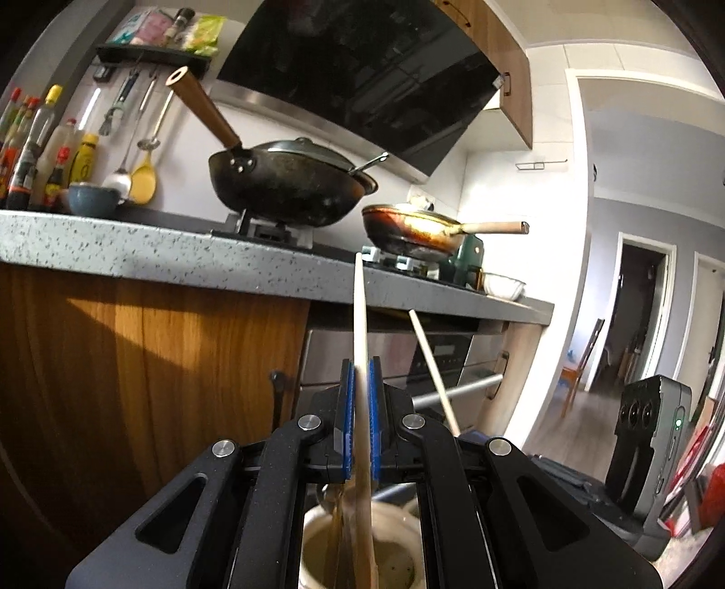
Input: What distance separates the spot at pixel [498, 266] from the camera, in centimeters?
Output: It's 115.4 cm away.
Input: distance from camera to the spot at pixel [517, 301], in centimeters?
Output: Looks like 104.1 cm.
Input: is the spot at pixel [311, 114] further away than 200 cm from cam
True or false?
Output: False
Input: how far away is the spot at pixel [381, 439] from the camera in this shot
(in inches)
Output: Roughly 2.8 in from the viewpoint.
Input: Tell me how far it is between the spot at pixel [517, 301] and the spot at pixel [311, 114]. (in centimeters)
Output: About 104.3 cm.
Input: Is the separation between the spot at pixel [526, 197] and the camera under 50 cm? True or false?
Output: False
